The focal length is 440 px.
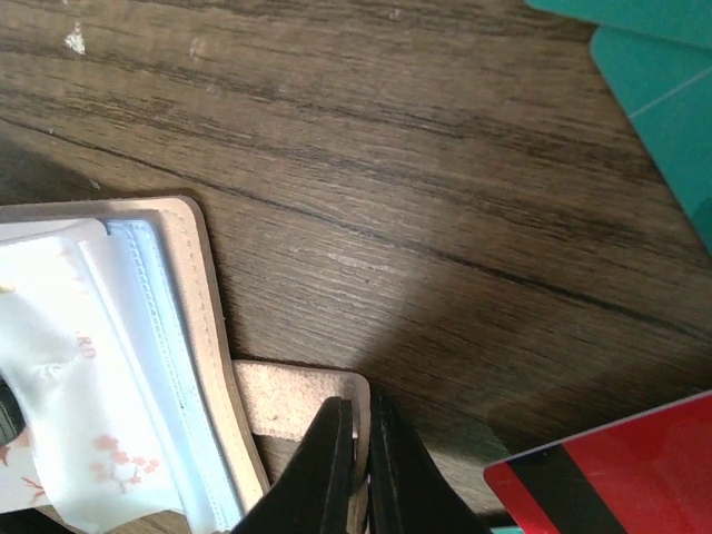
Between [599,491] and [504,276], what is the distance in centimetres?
4.2

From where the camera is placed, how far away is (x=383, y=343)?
0.291 ft

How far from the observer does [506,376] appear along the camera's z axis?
81mm

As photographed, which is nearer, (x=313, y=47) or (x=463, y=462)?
(x=313, y=47)

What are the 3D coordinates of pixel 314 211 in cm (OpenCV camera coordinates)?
(-0.8, -1.1, 8.3)

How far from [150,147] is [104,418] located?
7.8 cm

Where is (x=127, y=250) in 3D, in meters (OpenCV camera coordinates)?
(-0.051, -0.004, 0.096)

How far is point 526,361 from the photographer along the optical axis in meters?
0.078

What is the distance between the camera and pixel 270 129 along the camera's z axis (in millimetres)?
80

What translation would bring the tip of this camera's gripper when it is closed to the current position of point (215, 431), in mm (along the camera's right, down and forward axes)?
(-37, 8, 16)

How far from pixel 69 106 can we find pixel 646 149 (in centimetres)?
11.3

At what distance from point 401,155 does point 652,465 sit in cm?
6.7

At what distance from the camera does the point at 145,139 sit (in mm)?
92

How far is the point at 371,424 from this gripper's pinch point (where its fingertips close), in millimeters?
11

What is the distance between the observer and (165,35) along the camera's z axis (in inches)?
3.18

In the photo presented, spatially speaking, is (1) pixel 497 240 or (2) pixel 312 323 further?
(2) pixel 312 323

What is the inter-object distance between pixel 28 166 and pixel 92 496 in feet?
0.314

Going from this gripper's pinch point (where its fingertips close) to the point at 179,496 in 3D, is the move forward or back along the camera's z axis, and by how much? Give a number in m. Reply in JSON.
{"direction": "forward", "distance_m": 0.028}

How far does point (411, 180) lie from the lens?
0.074m

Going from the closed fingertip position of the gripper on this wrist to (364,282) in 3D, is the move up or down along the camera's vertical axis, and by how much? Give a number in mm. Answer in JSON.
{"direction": "up", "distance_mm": 31}

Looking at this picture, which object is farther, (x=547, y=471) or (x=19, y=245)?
(x=19, y=245)

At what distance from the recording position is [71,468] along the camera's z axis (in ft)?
0.408

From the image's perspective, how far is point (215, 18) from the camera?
76mm

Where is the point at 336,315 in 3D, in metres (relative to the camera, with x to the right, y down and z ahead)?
(-0.004, 0.010, 0.090)
